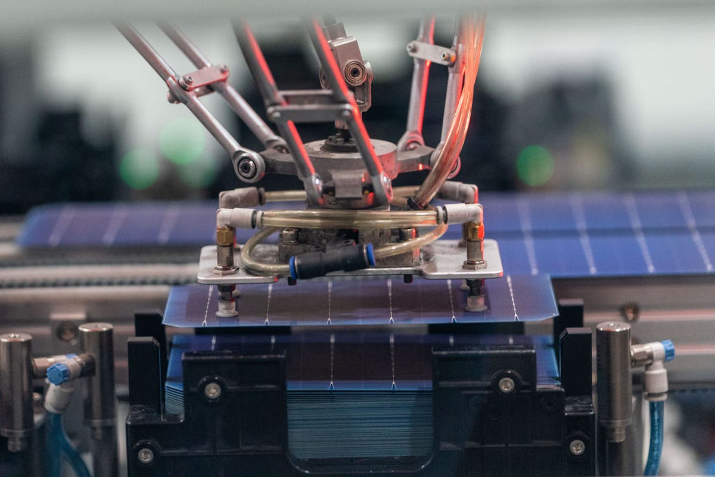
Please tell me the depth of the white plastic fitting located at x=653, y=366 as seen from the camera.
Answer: around 65.7 centimetres
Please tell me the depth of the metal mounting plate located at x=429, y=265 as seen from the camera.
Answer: around 63.9 centimetres
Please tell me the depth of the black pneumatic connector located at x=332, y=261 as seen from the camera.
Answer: around 60.7 centimetres
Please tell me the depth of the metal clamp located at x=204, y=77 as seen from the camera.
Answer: around 65.8 centimetres
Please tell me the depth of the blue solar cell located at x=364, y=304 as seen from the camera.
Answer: around 65.7 centimetres
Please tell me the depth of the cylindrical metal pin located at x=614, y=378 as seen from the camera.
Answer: around 63.4 centimetres
